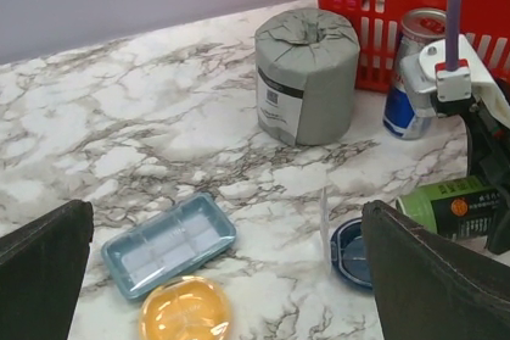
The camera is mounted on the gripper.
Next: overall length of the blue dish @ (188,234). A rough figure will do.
5 inches.

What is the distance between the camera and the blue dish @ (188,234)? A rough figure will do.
18 inches.

